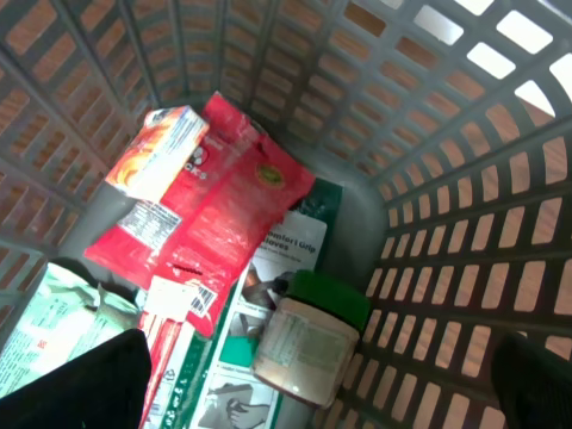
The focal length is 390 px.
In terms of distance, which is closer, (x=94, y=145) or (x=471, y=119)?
(x=471, y=119)

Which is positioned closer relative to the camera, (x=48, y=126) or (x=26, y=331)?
(x=48, y=126)

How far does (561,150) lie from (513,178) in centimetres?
3.2

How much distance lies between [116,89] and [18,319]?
0.564ft

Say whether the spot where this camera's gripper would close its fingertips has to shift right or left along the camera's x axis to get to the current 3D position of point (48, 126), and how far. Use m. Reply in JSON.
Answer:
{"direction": "left", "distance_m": 0.137}

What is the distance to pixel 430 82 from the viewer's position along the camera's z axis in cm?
23.0

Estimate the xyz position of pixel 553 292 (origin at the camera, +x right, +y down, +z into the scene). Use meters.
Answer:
(0.120, 0.035, 0.162)

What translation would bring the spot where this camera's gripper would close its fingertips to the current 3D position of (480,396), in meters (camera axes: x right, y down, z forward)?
(0.084, 0.052, 0.079)

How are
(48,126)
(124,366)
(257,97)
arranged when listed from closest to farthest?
1. (124,366)
2. (48,126)
3. (257,97)

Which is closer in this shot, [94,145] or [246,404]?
[94,145]

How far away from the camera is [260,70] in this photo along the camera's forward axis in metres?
0.292

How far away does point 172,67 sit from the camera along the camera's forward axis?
294mm

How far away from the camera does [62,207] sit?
27.4cm

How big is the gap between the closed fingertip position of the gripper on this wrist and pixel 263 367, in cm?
18.9

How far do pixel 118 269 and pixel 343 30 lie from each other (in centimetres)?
23.0

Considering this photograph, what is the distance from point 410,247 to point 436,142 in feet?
0.276

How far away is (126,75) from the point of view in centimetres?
26.3

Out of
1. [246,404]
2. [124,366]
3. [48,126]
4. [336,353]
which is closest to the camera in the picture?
[124,366]

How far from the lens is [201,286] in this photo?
0.292 meters

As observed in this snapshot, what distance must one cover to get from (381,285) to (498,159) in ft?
0.439

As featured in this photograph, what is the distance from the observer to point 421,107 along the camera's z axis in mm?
251

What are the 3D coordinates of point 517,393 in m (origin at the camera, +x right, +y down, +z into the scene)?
(0.050, 0.039, 0.079)

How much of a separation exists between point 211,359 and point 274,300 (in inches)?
2.57

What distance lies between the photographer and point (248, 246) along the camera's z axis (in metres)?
0.307

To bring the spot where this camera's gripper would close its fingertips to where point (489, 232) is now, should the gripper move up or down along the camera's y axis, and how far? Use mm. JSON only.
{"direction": "up", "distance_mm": 23}

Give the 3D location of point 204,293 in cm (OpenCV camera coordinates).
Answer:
(-6.0, 5.8, 29.2)

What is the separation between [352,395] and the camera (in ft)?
0.894
